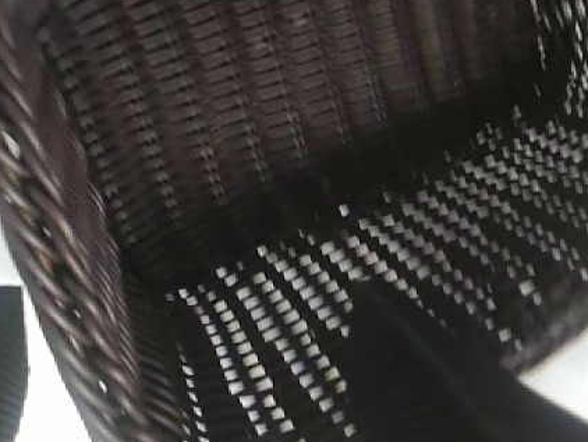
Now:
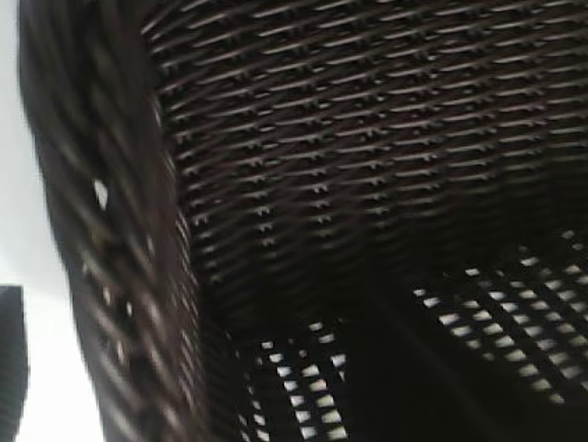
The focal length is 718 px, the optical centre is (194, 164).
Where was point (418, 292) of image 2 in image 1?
[302, 232]
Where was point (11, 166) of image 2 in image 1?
out of view
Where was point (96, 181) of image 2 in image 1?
[10, 136]
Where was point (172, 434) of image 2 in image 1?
[93, 325]
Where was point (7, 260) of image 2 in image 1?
out of view
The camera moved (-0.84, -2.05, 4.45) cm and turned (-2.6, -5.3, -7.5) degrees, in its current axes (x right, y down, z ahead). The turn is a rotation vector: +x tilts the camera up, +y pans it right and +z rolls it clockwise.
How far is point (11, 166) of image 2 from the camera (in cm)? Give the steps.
Match in image 1: out of view, so can't triangulate
Depth ≈ 22.4 cm
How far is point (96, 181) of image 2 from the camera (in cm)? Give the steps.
Match in image 1: (10, 136)
Lens distortion: small
Without the rotation = (10, 136) rotated by (2.6, 5.3, 7.5) degrees = (86, 85)
Disparity in y = 85 − 181 = -96 px
Pixels from centre = 85 − 164 = -79 px
Depth = (focal length × move down − pixels from centre × move ahead) / disparity = (718 × (-2.05) − (-79) × 4.45) / (-96) = (-1471.9 − (-351.55)) / (-96) = -1120.35 / (-96) = 11.7 cm
